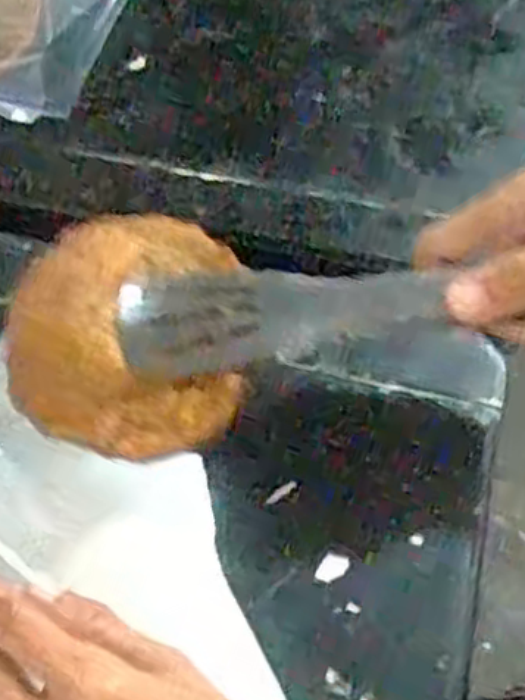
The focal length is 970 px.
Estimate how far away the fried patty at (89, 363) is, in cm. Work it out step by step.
Edges: (127, 215), (127, 462)
Actual size ≈ 9.4 cm
Apparent size = 462 - 215 = 247 px
Depth = focal length × actual size / apparent size = 970 × 9.4 / 247 = 36.9 cm
